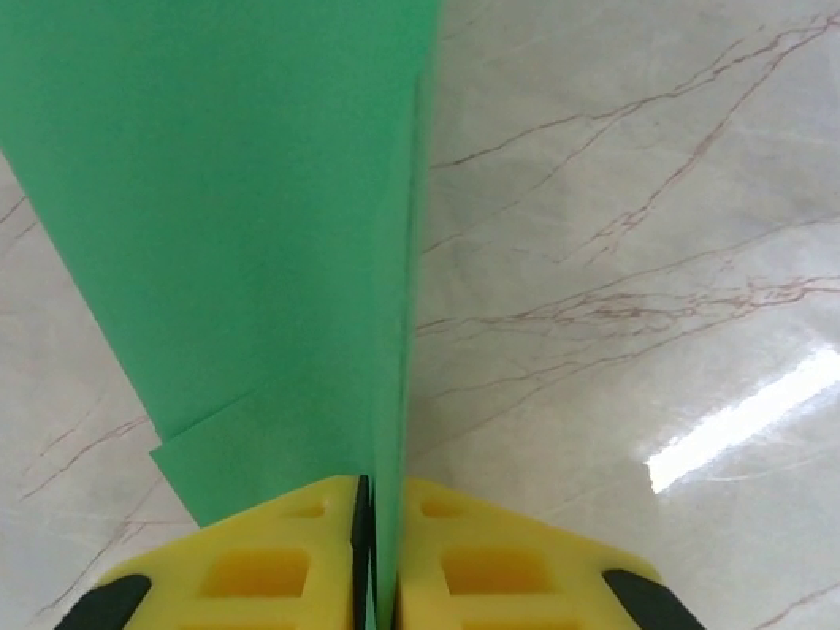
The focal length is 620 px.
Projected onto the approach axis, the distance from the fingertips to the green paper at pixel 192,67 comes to 3.4 cm.
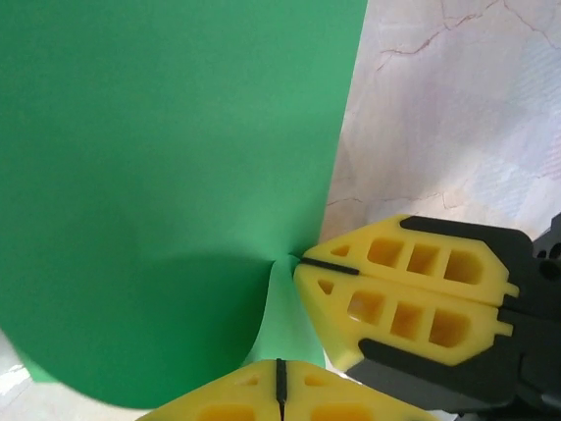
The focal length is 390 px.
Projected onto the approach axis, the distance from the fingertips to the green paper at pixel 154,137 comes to 1.3 cm.
